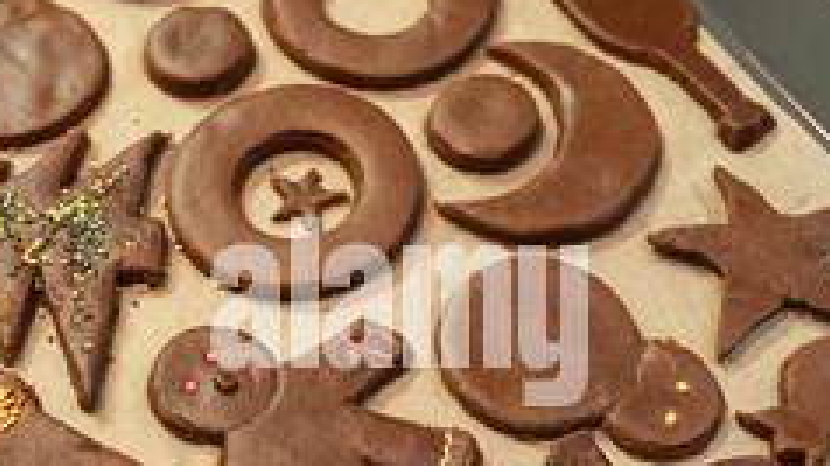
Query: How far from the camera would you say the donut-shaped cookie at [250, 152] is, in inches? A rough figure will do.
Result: 34 inches
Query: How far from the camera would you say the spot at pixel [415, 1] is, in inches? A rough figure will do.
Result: 36 inches
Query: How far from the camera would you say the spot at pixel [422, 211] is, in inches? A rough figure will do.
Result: 34 inches
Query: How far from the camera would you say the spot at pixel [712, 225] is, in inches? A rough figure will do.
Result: 33 inches
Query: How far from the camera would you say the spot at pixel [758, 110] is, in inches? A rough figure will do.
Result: 34 inches
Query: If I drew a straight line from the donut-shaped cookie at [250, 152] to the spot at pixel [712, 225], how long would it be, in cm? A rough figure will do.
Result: 15 centimeters
